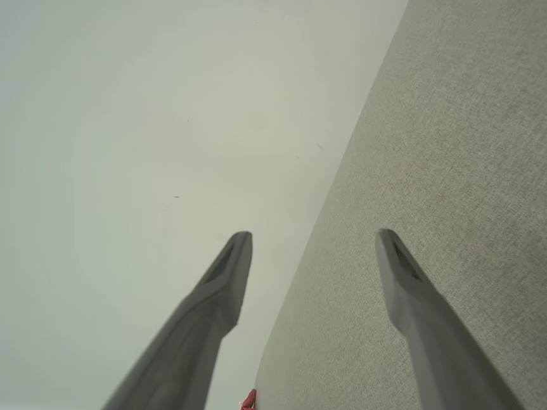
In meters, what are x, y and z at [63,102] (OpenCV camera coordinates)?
(-0.361, -0.175, 0.612)

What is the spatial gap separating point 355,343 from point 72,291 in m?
0.817

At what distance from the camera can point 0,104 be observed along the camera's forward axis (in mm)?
613

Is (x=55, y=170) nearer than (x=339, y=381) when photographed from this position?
No

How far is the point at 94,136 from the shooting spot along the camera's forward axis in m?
0.640

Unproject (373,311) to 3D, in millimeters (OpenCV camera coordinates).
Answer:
(80, 85, 235)

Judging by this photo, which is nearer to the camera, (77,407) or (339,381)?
(339,381)

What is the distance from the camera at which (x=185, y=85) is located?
586 mm

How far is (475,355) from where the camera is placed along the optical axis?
55mm

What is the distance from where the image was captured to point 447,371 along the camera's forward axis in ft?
0.181

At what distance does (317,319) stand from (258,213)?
37.9 cm

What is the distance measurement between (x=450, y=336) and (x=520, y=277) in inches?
3.98

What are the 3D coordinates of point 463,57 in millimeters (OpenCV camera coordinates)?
(131, -103, 204)

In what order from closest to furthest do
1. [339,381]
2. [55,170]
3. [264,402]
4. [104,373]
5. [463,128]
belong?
1. [463,128]
2. [339,381]
3. [264,402]
4. [55,170]
5. [104,373]

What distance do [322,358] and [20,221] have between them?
0.736 m

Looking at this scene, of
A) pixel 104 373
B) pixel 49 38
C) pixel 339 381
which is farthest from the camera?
pixel 104 373

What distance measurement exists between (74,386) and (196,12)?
1131 mm

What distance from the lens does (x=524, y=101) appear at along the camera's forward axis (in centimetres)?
14.7

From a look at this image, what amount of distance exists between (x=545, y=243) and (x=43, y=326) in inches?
43.75

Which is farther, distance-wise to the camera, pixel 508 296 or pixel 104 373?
pixel 104 373

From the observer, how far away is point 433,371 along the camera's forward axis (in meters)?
0.057

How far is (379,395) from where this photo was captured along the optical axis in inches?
8.11

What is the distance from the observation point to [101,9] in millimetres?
538
